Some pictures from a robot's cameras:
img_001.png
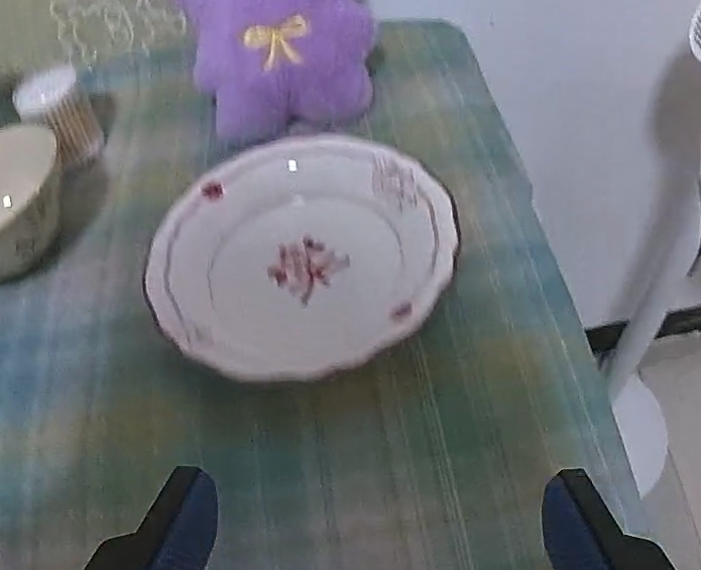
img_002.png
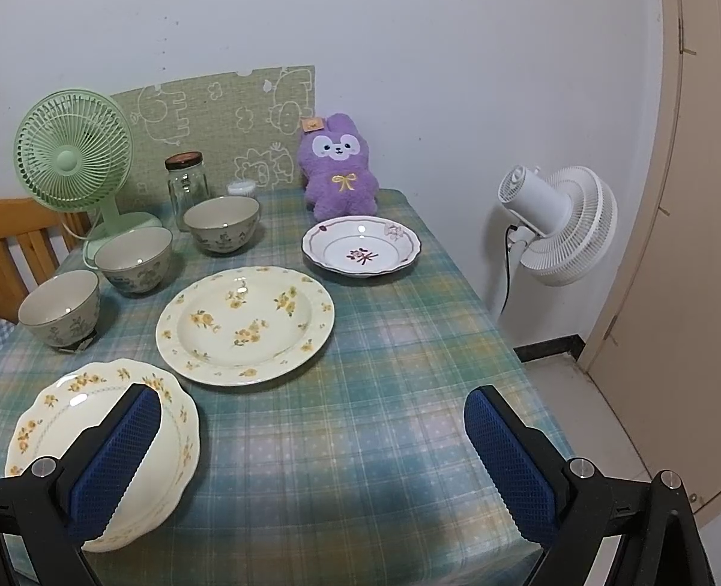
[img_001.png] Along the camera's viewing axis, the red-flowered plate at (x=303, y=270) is 14.2 inches out.
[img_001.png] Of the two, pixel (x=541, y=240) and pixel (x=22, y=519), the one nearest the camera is pixel (x=22, y=519).
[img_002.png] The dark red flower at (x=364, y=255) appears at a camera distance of 22.2 inches.
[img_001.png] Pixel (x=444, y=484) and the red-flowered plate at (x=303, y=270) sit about 5.9 inches from each other.
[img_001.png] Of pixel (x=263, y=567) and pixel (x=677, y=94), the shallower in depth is pixel (x=263, y=567).
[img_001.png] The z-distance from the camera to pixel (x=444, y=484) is 10.9 inches.
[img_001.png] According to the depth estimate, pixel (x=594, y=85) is 24.6 inches from the camera.
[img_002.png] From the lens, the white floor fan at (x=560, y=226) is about 28.1 inches away.
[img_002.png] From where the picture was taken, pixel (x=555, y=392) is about 48.7 inches away.
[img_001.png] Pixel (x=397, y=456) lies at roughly 11.4 inches from the camera.
